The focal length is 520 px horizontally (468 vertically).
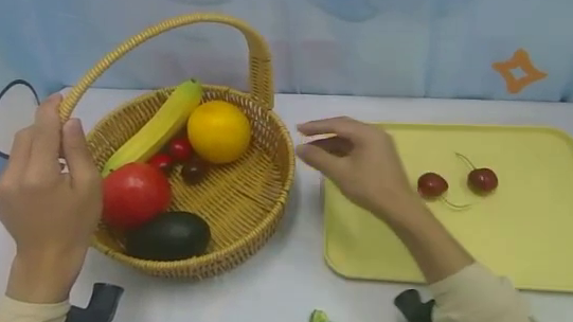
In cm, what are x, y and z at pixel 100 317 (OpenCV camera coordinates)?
(-15.4, 14.1, 45.9)

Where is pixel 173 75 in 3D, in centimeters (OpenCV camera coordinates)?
(-15.8, -13.0, 70.9)

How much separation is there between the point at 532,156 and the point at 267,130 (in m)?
0.330

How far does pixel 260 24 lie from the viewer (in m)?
0.632

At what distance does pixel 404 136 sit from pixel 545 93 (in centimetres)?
22.3

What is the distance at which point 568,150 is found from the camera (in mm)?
658

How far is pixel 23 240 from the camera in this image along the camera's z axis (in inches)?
16.43

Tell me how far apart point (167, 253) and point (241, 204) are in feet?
0.394

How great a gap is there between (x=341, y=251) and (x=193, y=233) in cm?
16.7

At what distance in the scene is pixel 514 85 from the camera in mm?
680

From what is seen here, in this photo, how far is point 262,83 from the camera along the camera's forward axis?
23.37 inches

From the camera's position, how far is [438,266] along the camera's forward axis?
1.464ft

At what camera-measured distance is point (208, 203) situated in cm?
64.5

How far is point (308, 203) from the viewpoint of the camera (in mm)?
644

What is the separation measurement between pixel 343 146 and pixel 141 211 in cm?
23.8

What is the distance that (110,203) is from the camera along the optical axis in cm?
58.0

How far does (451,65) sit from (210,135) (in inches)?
12.78

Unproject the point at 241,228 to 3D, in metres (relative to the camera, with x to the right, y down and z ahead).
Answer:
(-0.053, 0.084, 0.624)
